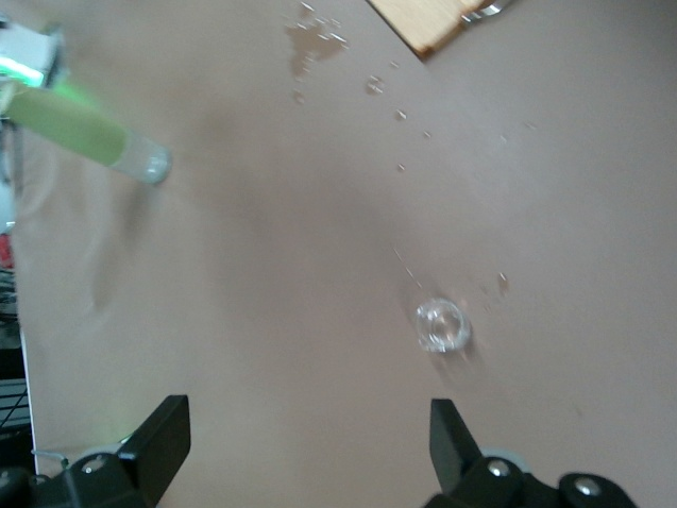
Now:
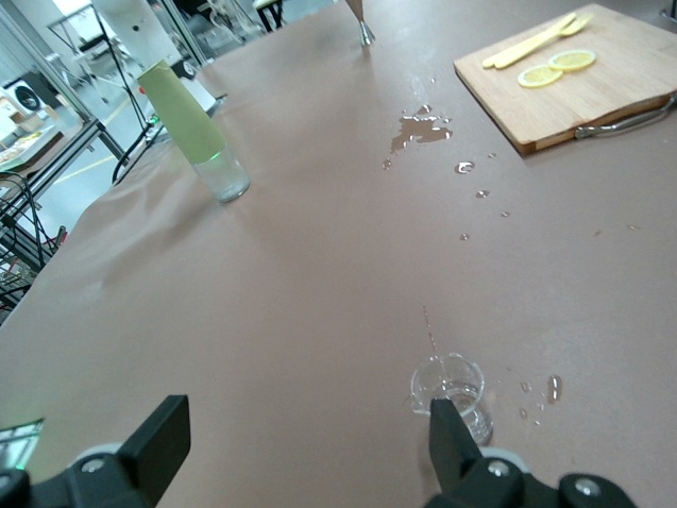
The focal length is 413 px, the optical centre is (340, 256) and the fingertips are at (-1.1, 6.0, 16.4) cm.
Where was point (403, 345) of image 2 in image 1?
[389, 282]
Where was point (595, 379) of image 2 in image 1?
[527, 269]
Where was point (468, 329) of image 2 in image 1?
[431, 254]
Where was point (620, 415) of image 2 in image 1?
[547, 290]
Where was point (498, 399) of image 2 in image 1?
[469, 304]
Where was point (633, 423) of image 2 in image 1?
[556, 293]
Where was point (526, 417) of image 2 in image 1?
[490, 311]
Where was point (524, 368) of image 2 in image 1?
[479, 274]
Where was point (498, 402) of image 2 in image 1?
[470, 306]
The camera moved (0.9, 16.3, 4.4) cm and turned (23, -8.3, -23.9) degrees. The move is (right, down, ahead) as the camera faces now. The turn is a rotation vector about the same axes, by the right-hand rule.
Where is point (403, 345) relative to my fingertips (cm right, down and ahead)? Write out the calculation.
Match in image 1: (389, 282)
Lens distortion: small
Without the rotation = (389, 282) rotated by (-23, 8.3, 23.9) degrees = (405, 497)
Disparity in y = 497 − 345 = 152 px
Pixels from centre = 497 − 256 = 241 px
Depth = (focal length × move down − pixels from centre × move ahead) / disparity = (413 × 16.3 − 241 × 4.4) / 152 = (6731.9 − 1060.4) / 152 = 5671.5 / 152 = 37.3 cm
Right of the camera = (x − centre x) × depth / focal length = (403 − 340) × 37.3 / 413 = 5.7 cm
Down from the camera = (y − centre y) × depth / focal length = (345 − 256) × 37.3 / 413 = 8.0 cm
From the fingertips = (right, down, depth) − fingertips = (5.7, 8.0, 37.3) − (-1.1, 6.0, 16.4) = (6.8, 2.0, 20.9) cm
Between the fingers? no
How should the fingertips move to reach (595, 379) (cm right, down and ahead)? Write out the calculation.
Match in image 1: (527, 269)
Lens distortion: small
Without the rotation = (527, 269) rotated by (-23, 8.3, 23.9) degrees = (573, 564)
Disparity in y = 564 − 379 = 185 px
Pixels from centre = 564 − 256 = 308 px
Depth = (focal length × move down − pixels from centre × move ahead) / disparity = (413 × 16.3 − 308 × 4.4) / 185 = (6731.9 − 1355.2) / 185 = 5376.7 / 185 = 29.1 cm
Right of the camera ≈ 18.2 cm
Down from the camera ≈ 8.8 cm
From the fingertips = (right, down, depth) − fingertips = (18.2, 8.8, 29.1) − (-1.1, 6.0, 16.4) = (19.3, 2.8, 12.7) cm
Between the fingers? no
